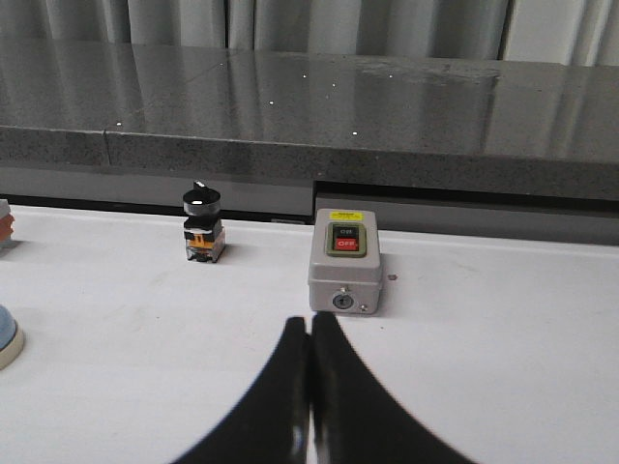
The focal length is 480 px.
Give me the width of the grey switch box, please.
Roughly 2.2 inches.

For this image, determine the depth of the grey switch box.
Roughly 14.9 inches.

